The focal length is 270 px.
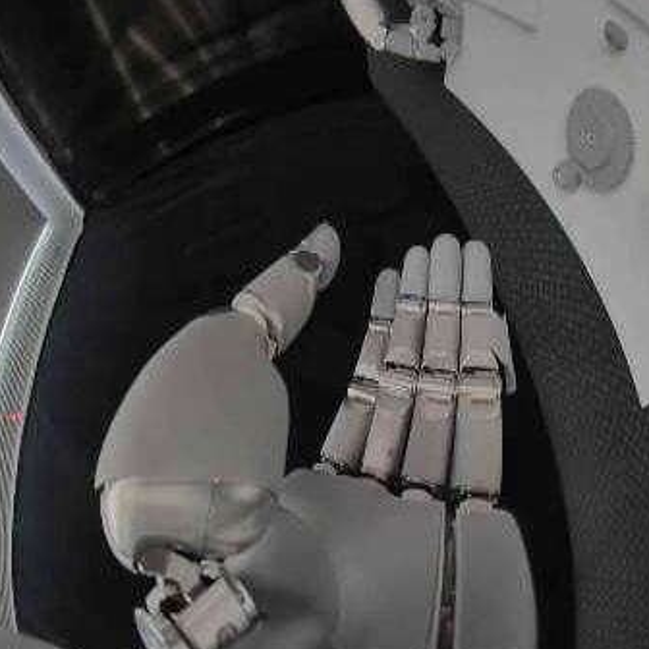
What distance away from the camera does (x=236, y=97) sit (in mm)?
1191

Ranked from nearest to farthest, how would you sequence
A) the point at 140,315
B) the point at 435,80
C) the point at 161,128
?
the point at 435,80
the point at 140,315
the point at 161,128

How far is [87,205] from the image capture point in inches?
49.65

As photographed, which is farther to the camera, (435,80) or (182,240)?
(182,240)

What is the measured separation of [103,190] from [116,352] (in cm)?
118.5

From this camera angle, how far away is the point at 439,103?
1.087 ft

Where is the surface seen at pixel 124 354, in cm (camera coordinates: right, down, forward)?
(-72.6, 9.1, 78.0)

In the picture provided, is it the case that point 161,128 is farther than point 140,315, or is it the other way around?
point 161,128

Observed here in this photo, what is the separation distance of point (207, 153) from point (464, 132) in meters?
1.411

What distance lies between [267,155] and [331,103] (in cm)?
48.6

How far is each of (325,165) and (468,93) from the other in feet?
2.742

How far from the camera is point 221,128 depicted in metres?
1.294

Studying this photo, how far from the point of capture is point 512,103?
19.0 centimetres

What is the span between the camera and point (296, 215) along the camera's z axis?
2.983 feet

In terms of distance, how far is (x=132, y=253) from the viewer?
1.014 m

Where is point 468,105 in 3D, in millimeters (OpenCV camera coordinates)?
(190, -225, 266)

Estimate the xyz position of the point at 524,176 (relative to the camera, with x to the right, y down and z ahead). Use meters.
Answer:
(0.210, -0.120, 0.211)

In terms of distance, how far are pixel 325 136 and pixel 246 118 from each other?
0.541 m

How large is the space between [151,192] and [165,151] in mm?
250

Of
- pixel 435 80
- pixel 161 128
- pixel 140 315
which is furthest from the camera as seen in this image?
pixel 161 128

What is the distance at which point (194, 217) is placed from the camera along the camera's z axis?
3.368 feet

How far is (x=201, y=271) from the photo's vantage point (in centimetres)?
87.2
